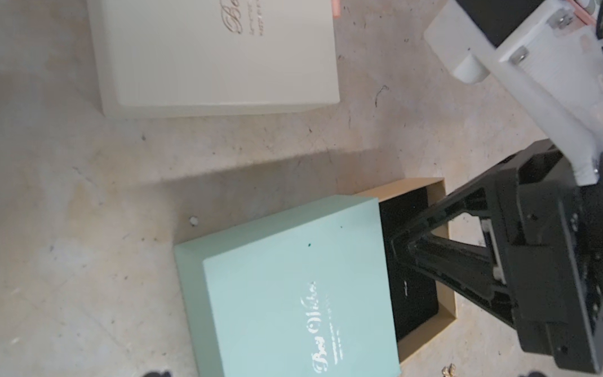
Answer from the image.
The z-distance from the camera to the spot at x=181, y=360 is 17.5cm.
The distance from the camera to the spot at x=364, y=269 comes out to 18.3cm.
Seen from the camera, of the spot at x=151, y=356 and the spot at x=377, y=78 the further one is the spot at x=377, y=78.
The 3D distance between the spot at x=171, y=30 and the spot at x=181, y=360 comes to 12.9cm.
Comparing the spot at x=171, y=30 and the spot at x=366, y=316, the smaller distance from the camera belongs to the spot at x=171, y=30.
